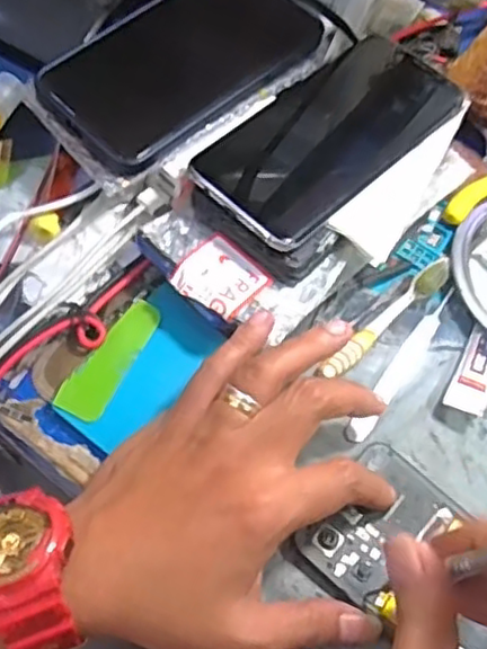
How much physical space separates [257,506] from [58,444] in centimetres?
11.5

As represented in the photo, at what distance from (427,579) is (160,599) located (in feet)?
0.353

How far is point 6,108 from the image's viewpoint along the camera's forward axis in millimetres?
433

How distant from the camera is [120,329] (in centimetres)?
38.6

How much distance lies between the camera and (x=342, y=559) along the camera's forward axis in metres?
0.347

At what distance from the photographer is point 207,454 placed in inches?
12.77

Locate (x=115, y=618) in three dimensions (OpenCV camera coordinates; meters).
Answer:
(-0.053, 0.122, 0.300)

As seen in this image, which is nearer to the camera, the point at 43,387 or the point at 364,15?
the point at 43,387

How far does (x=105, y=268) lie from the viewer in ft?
1.330

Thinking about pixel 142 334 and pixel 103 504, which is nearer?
pixel 103 504

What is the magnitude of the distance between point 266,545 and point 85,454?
0.360ft

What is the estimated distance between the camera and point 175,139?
397mm

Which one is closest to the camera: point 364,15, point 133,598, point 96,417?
point 133,598

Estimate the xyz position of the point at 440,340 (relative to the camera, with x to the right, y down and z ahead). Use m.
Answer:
(0.106, 0.009, 0.414)

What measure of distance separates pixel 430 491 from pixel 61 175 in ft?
0.857

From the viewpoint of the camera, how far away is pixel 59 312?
0.387 m

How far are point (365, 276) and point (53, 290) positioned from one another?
172 millimetres

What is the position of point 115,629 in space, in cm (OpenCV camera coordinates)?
(-5.3, 12.7, 30.0)

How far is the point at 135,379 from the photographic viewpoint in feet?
1.244

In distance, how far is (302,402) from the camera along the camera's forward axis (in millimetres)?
326

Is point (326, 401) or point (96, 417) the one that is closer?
point (326, 401)

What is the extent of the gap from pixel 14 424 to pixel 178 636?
13.6 cm

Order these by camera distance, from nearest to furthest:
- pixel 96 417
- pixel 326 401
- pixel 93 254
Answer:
pixel 326 401 → pixel 96 417 → pixel 93 254
